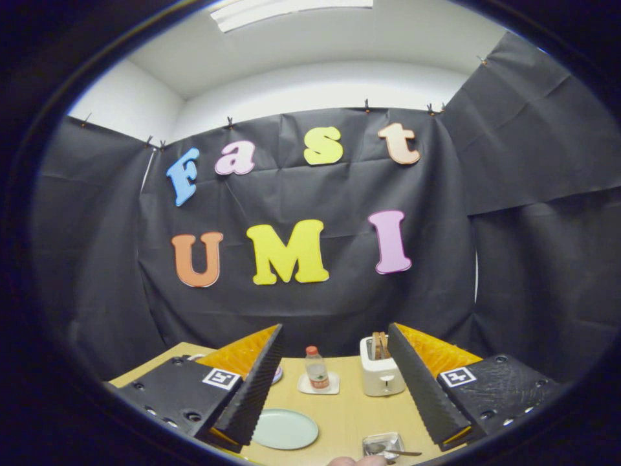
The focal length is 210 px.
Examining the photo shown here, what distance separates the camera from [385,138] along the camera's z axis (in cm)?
88.3

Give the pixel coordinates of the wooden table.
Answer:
(345, 413)

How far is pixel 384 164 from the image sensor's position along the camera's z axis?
0.867 meters

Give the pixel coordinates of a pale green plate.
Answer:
(284, 429)

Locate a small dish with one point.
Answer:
[277,375]

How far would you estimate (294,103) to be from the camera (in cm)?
105.1

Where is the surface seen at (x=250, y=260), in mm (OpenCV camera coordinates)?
(-269, 138, 899)

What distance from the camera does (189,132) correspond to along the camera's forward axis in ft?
3.933

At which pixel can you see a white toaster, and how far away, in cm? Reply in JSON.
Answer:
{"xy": [381, 377], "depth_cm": 37.6}

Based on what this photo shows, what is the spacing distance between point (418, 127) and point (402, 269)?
84.7 centimetres

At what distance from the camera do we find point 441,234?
0.786m

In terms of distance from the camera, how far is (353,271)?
838 millimetres

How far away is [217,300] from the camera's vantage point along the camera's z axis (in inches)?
34.61

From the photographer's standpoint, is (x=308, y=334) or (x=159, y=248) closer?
(x=308, y=334)

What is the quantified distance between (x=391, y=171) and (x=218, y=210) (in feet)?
2.755

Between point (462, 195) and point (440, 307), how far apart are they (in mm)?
604

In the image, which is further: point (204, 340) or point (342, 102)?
point (342, 102)

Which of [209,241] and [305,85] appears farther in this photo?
[305,85]

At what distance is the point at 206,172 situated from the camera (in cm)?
97.6

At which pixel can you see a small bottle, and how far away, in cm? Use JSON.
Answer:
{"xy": [317, 370], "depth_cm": 44.4}

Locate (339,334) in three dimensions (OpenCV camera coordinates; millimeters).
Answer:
(112, 508, 806)

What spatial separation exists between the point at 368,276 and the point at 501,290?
59.8cm

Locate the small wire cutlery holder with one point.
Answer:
[382, 444]
